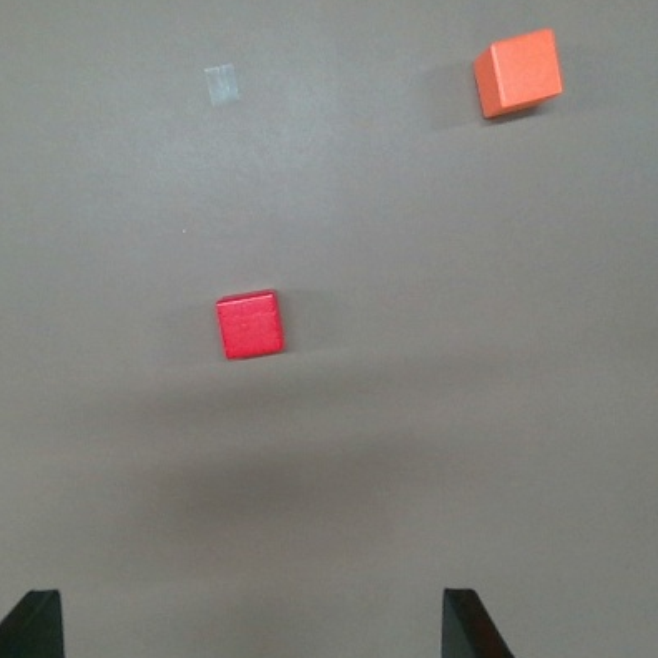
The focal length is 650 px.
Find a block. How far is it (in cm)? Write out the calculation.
Position in the image: (515, 72)
Edge pixels: (508, 38), (527, 107)
Span in pixels = sqrt((527 - 508)^2 + (107 - 38)^2) = 72 px
Real span: about 5.4 cm
Distance from the camera = focal length * real span / span in pixels = 650 * 5.4 / 72 = 48.8 cm
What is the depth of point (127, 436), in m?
0.60
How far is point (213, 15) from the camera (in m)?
0.53
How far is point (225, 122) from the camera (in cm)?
54.5
